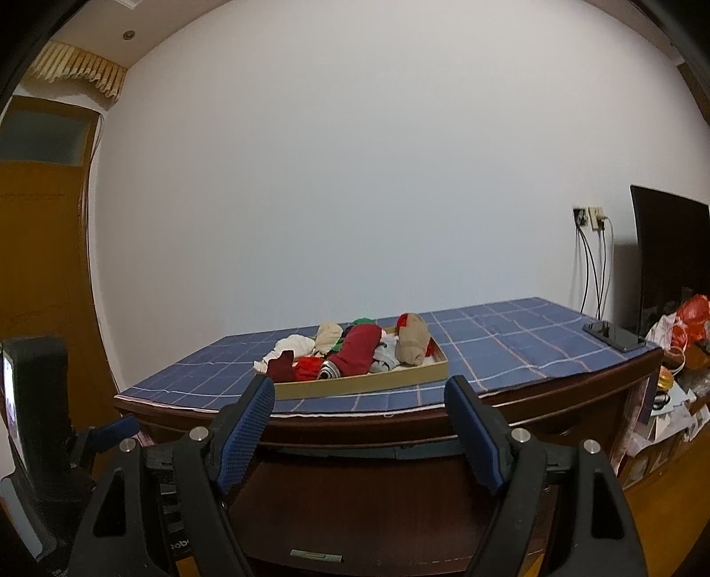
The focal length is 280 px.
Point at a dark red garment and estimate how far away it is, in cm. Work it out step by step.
Position in the image: (353, 359)
Edges: (345, 339), (372, 361)
Size in the image = sqrt((372 - 345)^2 + (361 - 339)^2) = 35 px
Physical size ≈ 5.8 cm
Distance from the camera = focal length * physical size / size in the image = 280 * 5.8 / 35 = 46.4 cm
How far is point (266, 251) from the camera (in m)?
0.895
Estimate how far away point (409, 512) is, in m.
0.298
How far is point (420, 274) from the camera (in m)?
0.843
